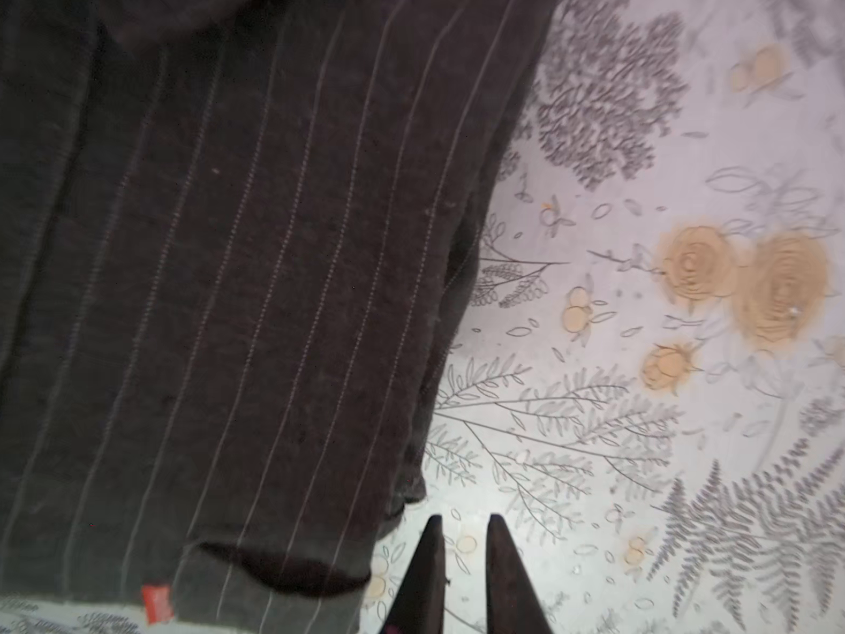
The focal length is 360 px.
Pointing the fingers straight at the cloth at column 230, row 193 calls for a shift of fifty-four millimetres to the left and seventy-seven millimetres up.
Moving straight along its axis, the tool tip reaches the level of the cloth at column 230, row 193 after twenty-six millimetres.
